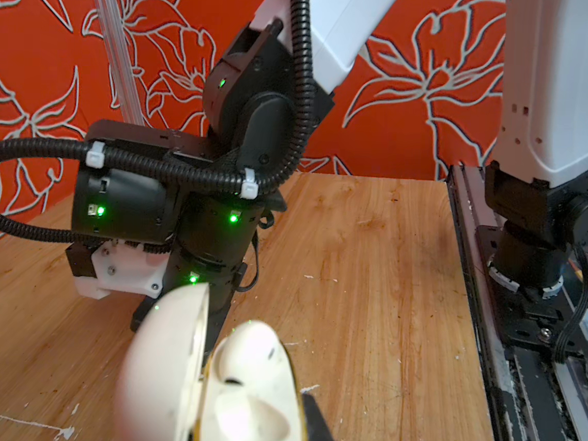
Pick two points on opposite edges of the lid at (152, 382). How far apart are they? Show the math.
Real size ≈ 1.7 cm
Opposite edges: (119, 379), (200, 387)
Size in the image = √((200 − 119)² + (387 − 379)²) = 81 px
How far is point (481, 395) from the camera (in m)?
0.300
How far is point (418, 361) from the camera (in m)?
0.334
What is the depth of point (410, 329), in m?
0.364
